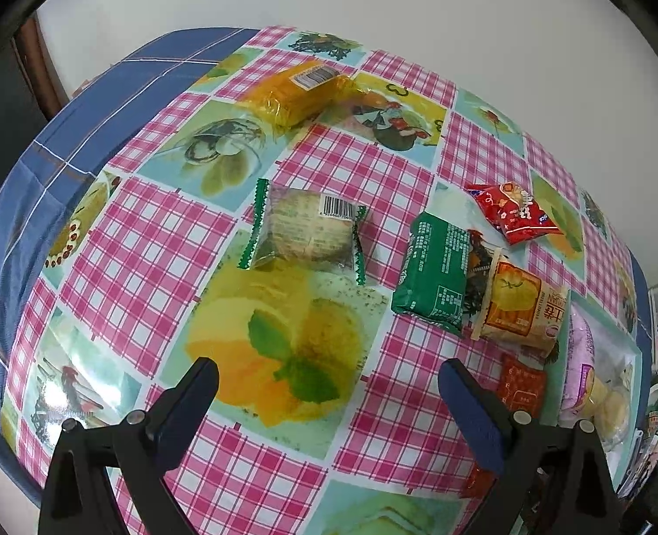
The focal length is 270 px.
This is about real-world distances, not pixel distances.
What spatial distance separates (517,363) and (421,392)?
3.45 inches

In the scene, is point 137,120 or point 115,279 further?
point 137,120

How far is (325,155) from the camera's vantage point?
0.212 m

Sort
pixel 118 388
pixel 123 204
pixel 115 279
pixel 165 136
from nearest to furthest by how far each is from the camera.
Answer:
pixel 118 388 < pixel 115 279 < pixel 123 204 < pixel 165 136

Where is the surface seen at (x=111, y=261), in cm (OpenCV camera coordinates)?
(-16.2, -0.7, 15.2)

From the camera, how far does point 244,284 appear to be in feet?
0.536

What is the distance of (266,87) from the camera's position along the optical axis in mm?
183

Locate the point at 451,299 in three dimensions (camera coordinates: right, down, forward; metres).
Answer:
(0.076, 0.019, 0.153)

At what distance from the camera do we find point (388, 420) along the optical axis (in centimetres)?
14.5

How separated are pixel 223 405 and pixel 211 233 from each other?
11.2 cm

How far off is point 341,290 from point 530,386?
0.170 m

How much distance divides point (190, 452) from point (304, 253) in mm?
141

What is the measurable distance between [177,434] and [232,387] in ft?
0.255

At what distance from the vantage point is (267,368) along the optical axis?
0.147m

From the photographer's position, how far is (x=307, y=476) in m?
0.123

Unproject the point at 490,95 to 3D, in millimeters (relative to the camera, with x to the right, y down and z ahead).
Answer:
(231, -252, 278)

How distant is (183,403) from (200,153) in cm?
20.0

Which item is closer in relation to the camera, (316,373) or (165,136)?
(316,373)

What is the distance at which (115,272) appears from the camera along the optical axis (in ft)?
0.493

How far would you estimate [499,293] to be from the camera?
0.159 m

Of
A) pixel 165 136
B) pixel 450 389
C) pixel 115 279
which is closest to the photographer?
pixel 450 389

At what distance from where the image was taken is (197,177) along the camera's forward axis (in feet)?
0.615
